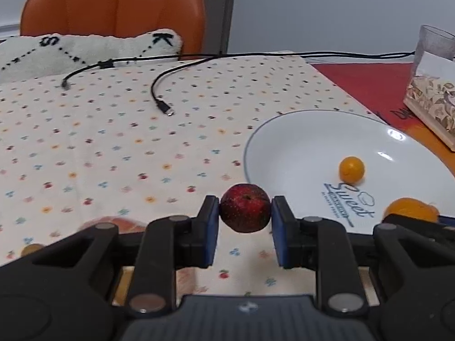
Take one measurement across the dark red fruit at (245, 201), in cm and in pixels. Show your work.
True span ≈ 2.3 cm
Opposite edges: (245, 183), (245, 233)
Span in the image = 233 - 183 = 50 px
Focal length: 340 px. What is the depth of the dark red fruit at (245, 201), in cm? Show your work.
Depth = focal length · true span / span in the image = 340 · 2.3 / 50 = 15.6 cm
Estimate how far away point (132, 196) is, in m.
0.267
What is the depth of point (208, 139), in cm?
35.0
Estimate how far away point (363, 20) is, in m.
1.043
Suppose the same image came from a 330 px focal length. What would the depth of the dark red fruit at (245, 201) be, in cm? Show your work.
Depth = focal length · true span / span in the image = 330 · 2.3 / 50 = 15.2 cm
